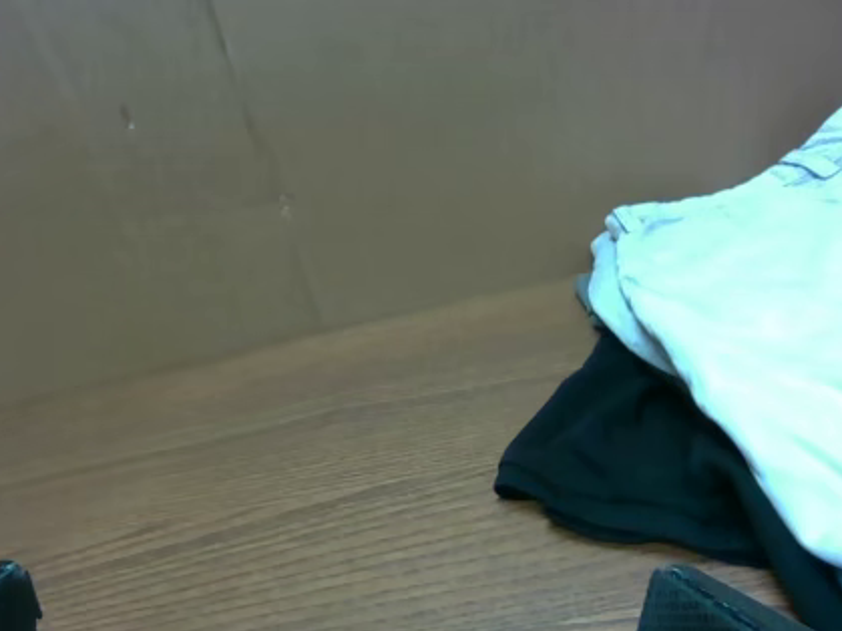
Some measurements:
If you were aiming the camera, would you swing it right or left to put the cloth at x=788, y=288 dead centre?
=> right
Where, right or left, would the black garment at x=632, y=469 be in a left-right mirrored copy of the picture?
=> left
